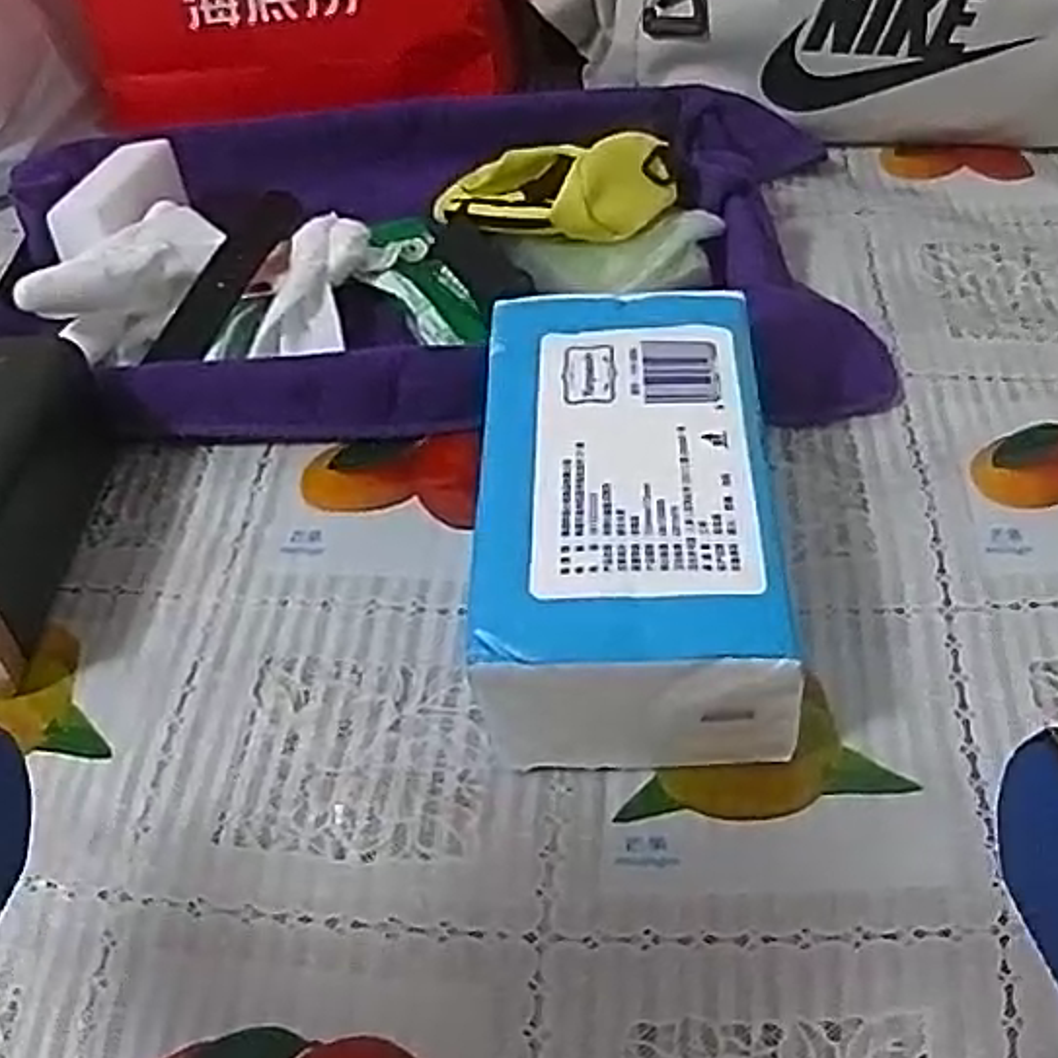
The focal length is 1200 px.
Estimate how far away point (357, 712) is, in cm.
36.4
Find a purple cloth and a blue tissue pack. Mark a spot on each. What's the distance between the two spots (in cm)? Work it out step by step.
Purple cloth: pixel (377, 160), depth ≈ 60.5 cm
Blue tissue pack: pixel (626, 548), depth ≈ 33.0 cm
Difference across the image ≈ 19.1 cm
Depth difference = 60.5 − 33.0 = 27.5 cm
Distance = √(difference across the image² + depth difference²) = √(19.1² + 27.5²) = 33.5 cm
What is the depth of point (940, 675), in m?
0.35
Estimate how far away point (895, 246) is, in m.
0.54
